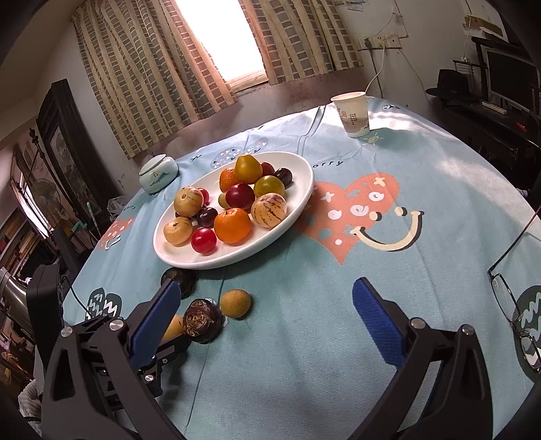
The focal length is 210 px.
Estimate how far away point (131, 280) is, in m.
0.29
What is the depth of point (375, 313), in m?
0.08
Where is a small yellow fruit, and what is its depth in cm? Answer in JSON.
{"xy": [235, 303], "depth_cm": 17.2}
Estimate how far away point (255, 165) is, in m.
0.27
